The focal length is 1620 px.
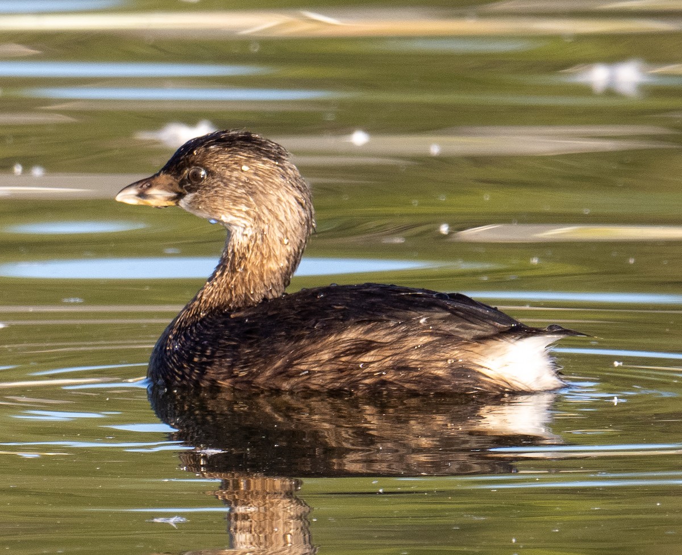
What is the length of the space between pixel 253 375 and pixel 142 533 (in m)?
2.10

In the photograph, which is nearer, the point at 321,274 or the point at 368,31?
the point at 321,274

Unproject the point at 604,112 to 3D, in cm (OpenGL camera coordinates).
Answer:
(216, 135, -1330)

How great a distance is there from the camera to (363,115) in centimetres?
1323

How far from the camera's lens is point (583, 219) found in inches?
418

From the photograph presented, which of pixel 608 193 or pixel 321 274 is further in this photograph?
pixel 608 193

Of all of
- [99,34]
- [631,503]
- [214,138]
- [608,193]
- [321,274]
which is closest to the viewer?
[631,503]

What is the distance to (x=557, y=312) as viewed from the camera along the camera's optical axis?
8430 millimetres

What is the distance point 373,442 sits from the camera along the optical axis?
20.1 feet

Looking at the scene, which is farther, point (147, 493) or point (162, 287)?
point (162, 287)

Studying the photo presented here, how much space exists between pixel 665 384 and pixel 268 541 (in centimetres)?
248

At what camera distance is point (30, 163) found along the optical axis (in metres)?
12.1

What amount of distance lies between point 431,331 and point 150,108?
7253 millimetres

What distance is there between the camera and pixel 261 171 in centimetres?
785

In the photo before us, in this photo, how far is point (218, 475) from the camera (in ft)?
18.7

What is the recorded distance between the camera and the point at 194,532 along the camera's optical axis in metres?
5.02

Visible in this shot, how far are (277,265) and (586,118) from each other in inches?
235

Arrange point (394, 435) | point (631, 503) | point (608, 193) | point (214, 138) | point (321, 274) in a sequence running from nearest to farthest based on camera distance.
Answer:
point (631, 503) → point (394, 435) → point (214, 138) → point (321, 274) → point (608, 193)

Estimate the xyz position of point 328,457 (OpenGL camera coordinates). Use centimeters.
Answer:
(-5, -66, -594)

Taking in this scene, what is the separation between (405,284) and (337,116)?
4.31 m

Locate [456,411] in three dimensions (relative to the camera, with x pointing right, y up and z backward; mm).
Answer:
(472, -548, -6621)

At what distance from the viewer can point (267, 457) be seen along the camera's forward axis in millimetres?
5969

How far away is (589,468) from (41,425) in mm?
2214
